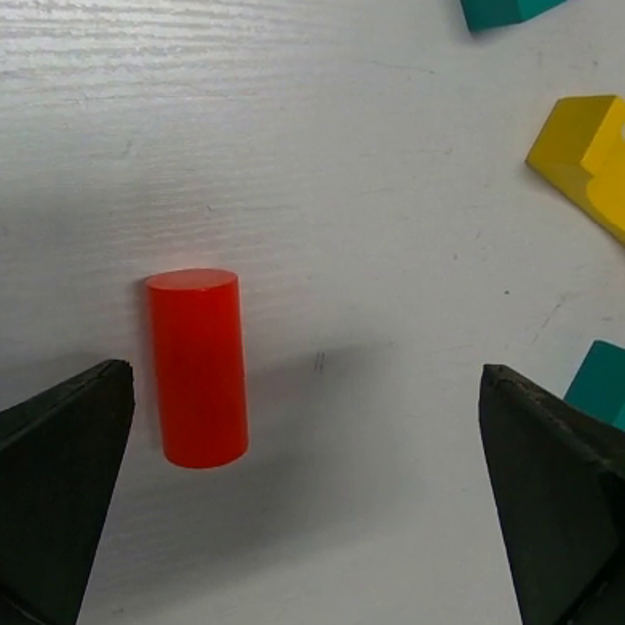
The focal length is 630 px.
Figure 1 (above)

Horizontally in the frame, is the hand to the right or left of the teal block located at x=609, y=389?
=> Left.
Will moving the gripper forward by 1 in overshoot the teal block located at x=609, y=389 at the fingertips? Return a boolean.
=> False
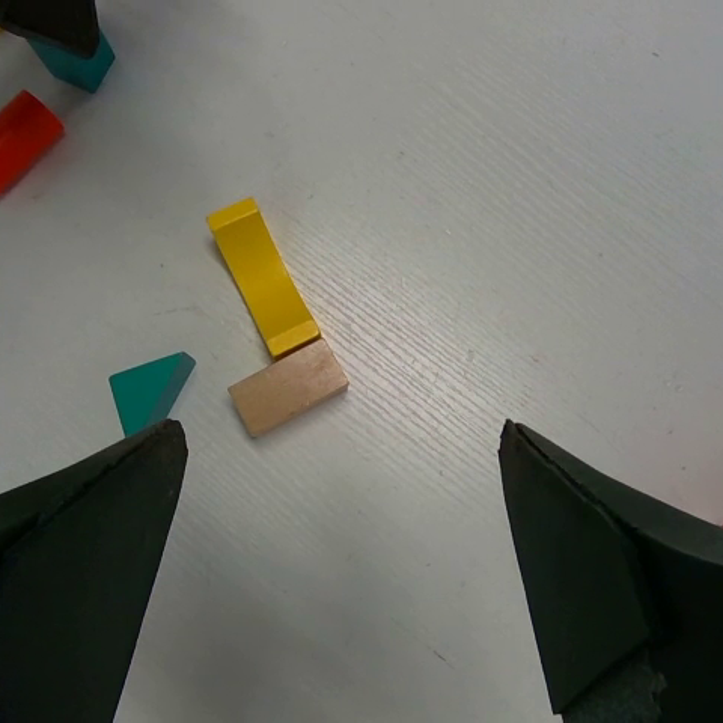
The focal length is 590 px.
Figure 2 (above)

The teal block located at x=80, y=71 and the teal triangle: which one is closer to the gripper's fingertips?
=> The teal triangle.
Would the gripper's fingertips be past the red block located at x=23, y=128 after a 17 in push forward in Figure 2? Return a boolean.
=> True
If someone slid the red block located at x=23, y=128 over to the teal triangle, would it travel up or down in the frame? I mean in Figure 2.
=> Down.
